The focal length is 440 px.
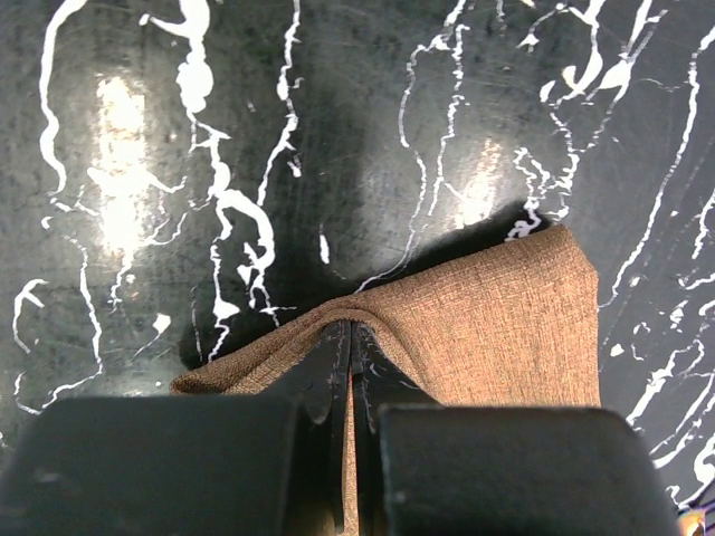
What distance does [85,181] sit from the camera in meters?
0.121

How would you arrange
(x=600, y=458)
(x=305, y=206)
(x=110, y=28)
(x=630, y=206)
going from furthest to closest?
(x=630, y=206) > (x=305, y=206) > (x=110, y=28) > (x=600, y=458)

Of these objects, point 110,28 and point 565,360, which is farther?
point 565,360

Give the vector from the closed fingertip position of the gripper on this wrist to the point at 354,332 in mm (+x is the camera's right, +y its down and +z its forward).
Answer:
(0, 0, -10)

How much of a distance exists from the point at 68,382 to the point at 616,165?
204 mm

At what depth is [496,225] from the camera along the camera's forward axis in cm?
15.3

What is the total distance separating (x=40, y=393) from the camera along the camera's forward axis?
0.147m

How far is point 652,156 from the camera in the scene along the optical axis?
0.153 metres

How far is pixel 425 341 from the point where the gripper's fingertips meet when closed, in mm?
26

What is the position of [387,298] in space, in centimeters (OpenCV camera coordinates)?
(0.9, 0.9, 14.8)

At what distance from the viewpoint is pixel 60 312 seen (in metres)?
0.136

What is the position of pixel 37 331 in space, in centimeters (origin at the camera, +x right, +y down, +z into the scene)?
(-10.3, 1.9, 13.7)

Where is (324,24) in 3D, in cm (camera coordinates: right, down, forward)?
(-0.9, -6.6, 11.5)

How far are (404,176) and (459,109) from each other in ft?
0.085

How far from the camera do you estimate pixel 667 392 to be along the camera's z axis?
21.5 centimetres

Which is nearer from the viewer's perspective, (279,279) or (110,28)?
(110,28)

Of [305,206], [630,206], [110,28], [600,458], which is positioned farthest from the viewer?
[630,206]

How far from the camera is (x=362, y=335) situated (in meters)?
0.135

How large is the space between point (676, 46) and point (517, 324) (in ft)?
0.334

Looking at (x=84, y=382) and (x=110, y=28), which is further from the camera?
(x=84, y=382)

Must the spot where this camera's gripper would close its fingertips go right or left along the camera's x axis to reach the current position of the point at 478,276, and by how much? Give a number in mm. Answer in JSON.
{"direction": "right", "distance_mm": 42}

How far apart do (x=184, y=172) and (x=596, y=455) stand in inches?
4.82

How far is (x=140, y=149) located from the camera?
4.71 inches

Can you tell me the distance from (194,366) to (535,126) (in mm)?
142

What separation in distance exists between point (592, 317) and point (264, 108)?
0.133 metres

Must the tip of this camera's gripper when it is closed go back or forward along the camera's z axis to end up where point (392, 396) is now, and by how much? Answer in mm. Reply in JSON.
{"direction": "back", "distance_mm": 67}

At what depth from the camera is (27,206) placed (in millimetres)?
120
